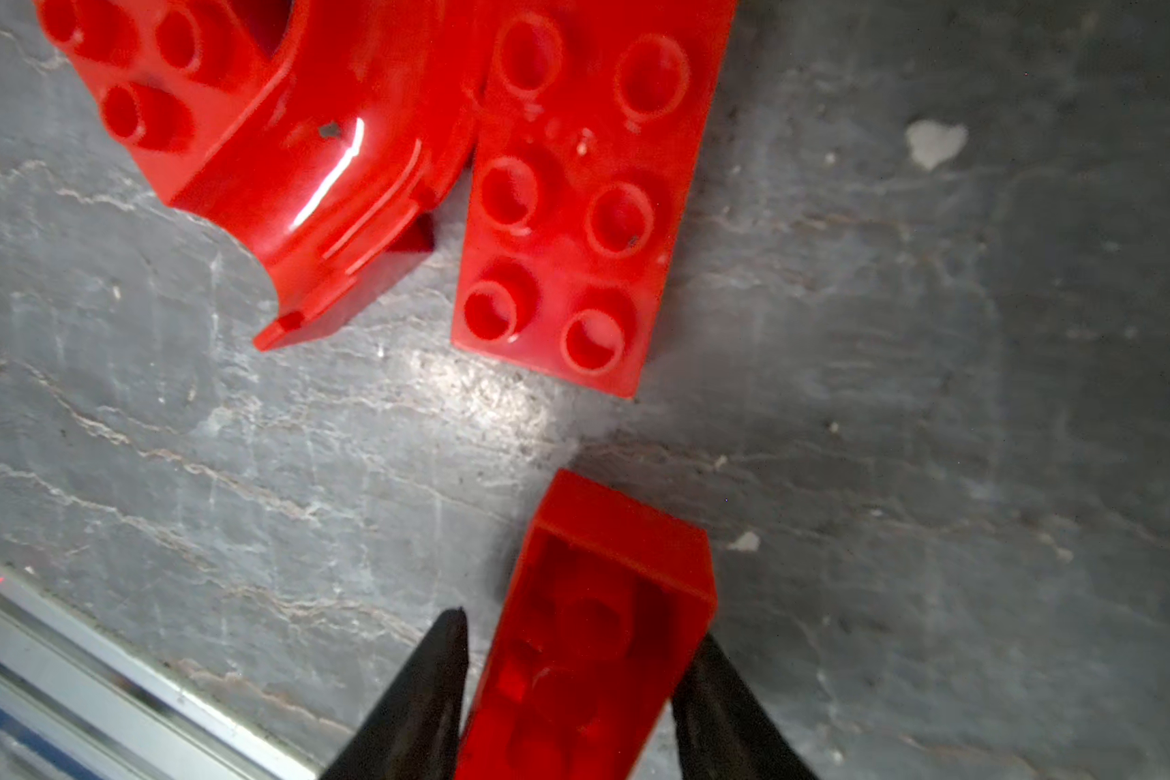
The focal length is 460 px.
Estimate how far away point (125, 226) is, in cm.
10.7
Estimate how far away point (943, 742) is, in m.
0.092
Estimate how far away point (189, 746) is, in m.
0.147
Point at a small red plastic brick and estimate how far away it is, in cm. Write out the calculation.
Location: (609, 45)
Opposite edges: (480, 129), (691, 181)
Size in the image = sqrt((691 - 480)**2 + (181 - 129)**2) = 217 px
Real size ~ 3.1 cm
Distance from the camera = focal length * real size / size in the image = 460 * 3.1 / 217 = 6.6 cm
